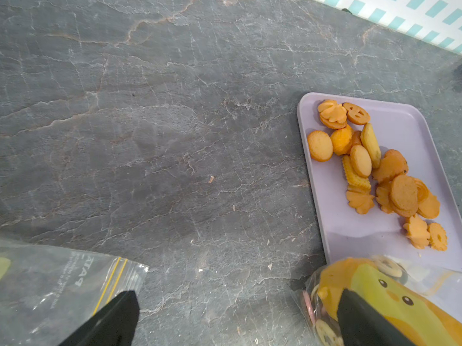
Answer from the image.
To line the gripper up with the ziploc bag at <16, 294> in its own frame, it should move 17 centimetres left and 6 centimetres down.
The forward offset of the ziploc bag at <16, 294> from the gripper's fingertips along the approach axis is 5 centimetres.
